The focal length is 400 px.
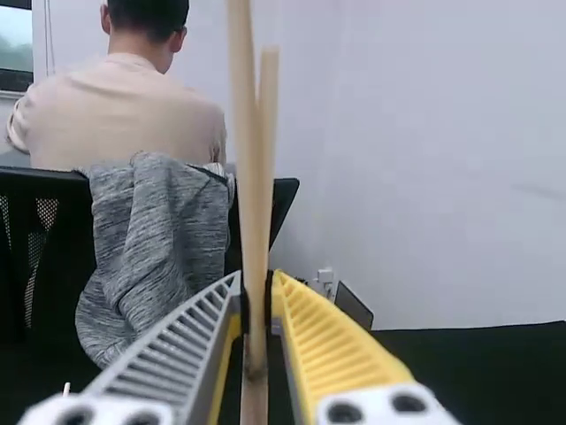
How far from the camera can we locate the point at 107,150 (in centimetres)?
65.2

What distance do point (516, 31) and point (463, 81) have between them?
0.515 ft

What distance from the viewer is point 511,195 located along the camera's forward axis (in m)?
0.87

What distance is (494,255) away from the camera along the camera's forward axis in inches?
35.62

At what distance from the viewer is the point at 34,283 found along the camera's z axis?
0.56 meters

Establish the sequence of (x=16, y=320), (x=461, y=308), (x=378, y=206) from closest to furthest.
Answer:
(x=16, y=320) → (x=461, y=308) → (x=378, y=206)

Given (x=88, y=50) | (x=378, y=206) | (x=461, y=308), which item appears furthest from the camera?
(x=88, y=50)

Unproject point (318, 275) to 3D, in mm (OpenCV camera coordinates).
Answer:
(188, 281, 1649)

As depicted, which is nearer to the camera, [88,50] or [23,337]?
[23,337]

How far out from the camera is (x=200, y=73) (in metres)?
1.64

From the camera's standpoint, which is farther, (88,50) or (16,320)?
(88,50)

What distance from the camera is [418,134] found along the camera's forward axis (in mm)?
1147

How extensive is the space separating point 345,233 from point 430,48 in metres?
0.68

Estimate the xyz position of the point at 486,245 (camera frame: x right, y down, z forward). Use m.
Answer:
(0.490, 0.088, 0.925)

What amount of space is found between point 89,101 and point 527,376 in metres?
0.78

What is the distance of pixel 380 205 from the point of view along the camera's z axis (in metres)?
1.30

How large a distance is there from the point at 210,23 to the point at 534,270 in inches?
55.17

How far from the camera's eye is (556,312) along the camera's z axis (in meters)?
0.78

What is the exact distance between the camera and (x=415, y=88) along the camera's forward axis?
3.829ft

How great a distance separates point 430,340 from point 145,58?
2.259ft

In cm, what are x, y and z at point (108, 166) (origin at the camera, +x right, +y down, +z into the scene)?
(-20.2, -5.1, 49.5)

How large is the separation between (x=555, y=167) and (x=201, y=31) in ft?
4.35

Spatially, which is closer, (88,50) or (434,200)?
(434,200)
